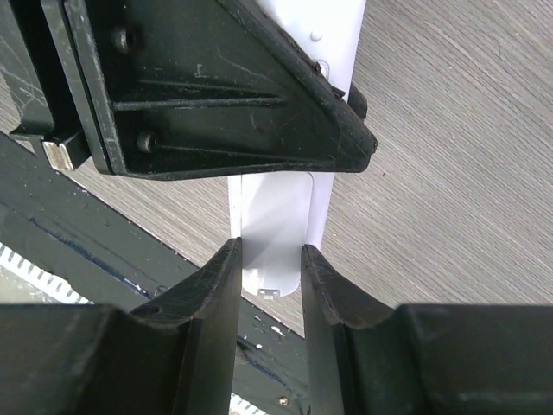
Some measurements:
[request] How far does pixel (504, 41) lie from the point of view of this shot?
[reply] Depth: 0.245 meters.
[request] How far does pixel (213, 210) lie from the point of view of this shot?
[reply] Depth: 0.305 meters.
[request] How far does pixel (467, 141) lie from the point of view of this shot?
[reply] Depth: 0.270 meters.
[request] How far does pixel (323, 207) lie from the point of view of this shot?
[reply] Depth: 0.139 meters.
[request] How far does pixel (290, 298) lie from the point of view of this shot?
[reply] Depth: 0.329 meters.
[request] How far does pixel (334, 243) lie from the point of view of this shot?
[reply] Depth: 0.306 meters.
